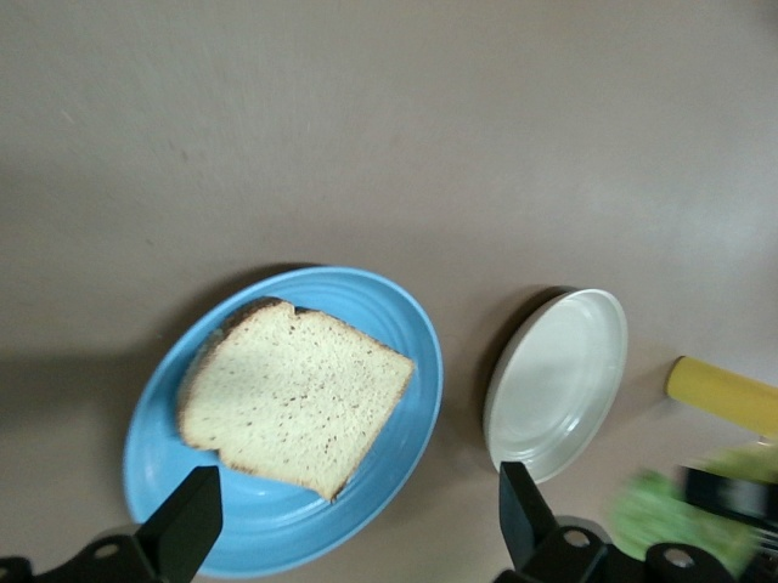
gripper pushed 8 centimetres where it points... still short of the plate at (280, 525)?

Yes

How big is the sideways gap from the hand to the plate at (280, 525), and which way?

6.4 centimetres left

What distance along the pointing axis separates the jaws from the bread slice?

11.0 centimetres

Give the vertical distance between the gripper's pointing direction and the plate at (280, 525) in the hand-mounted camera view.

10.0 centimetres down

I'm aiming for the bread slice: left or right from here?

Left

